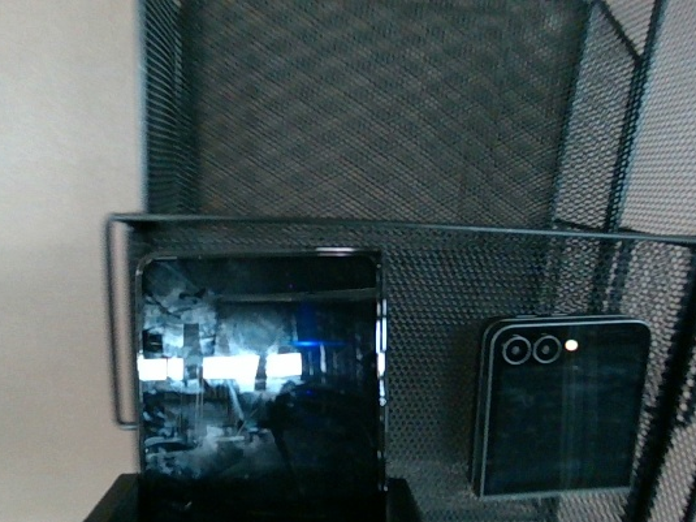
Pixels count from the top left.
Ignore everything else; how wide is the phone @ (561, 378)? Answer in a sentence.
Answer:
That'd be about 7.1 cm.
Can you tell how far the phone @ (561, 378) is from the camera? Tell me briefly.
Answer:
Close to 21.1 cm.
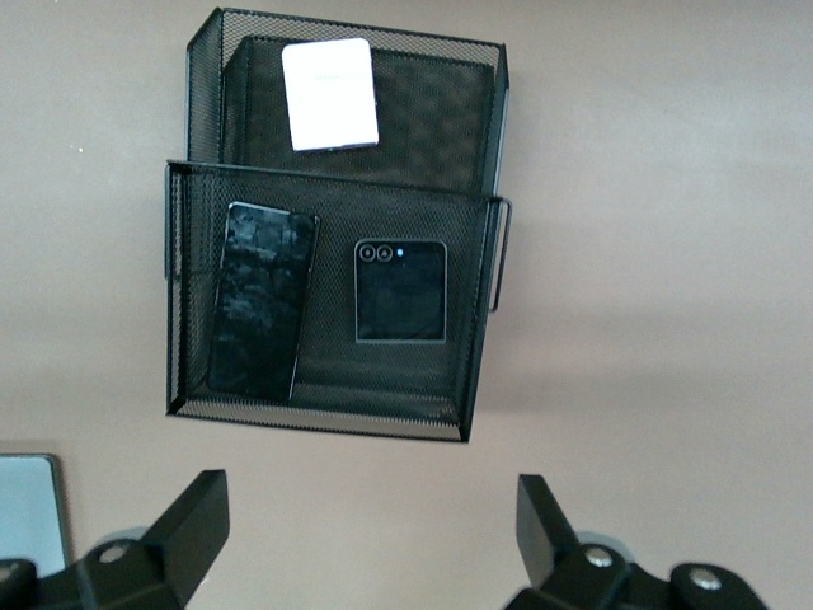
Can you tell how far the phone @ (269, 244) is from the camera? Tell me briefly.
Answer:
Close to 38.0 cm.
